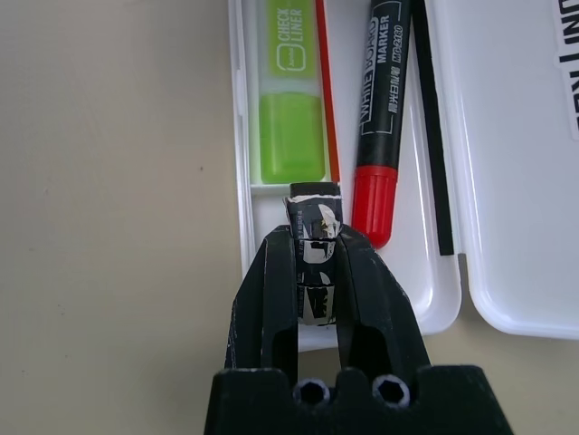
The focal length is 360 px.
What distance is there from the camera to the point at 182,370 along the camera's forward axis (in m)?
0.133

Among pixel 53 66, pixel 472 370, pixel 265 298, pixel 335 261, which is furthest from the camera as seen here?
pixel 53 66

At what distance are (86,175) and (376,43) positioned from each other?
0.425 feet

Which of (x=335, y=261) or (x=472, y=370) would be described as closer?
(x=472, y=370)

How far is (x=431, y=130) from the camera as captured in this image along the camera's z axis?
0.156m

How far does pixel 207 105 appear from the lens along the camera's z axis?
0.146 metres

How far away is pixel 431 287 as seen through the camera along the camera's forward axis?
150 millimetres

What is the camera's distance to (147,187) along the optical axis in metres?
0.138

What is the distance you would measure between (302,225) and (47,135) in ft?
0.335

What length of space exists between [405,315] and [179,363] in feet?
0.296

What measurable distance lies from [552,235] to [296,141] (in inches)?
3.94

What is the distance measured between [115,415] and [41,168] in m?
0.094

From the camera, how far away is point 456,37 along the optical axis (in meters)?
0.153

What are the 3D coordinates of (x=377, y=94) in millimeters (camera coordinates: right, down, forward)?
(39, -51, 147)

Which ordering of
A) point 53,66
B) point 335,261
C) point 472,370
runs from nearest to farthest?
1. point 472,370
2. point 335,261
3. point 53,66

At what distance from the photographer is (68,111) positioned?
0.135m

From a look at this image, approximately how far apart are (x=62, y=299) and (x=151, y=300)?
0.100 feet

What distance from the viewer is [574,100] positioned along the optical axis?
126 mm

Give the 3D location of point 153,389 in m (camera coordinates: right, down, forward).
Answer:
(-0.048, 0.063, 0.130)

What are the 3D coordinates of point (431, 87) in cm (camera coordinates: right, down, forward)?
(6.5, -5.8, 15.7)

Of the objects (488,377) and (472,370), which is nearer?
(472,370)

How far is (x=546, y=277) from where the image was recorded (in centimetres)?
12.8

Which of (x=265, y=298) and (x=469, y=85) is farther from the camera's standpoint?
(x=469, y=85)
